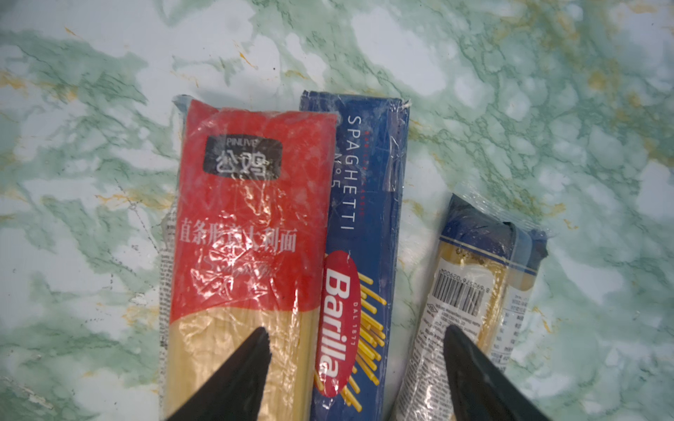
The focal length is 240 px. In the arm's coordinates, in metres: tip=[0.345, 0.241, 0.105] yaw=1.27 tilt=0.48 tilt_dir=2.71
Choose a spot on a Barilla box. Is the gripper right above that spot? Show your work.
Barilla box: at (364, 218)
Where the gripper would land: (345, 290)
Gap right in the picture ≈ 0.012 m
Gap up in the picture ≈ 0.041 m
Picture right, in the arm's axes = (cos(yaw), sin(yaw)) = (cos(1.27), sin(1.27)) = (0.296, 0.955)
Picture up, in the arm's axes = (-sin(yaw), cos(yaw)) = (-0.955, 0.296)
Move = gap right × picture right + gap up × picture up = 0.012 × (0.296, 0.955) + 0.041 × (-0.955, 0.296) = (-0.036, 0.024) m
New position = tip + move = (0.345, 0.241) + (-0.036, 0.024) = (0.309, 0.265) m
Distance to move = √((-0.036)² + 0.024²) = 0.043 m
Lined up (within 0.02 m)? 0.043 ≥ 0.02, so no
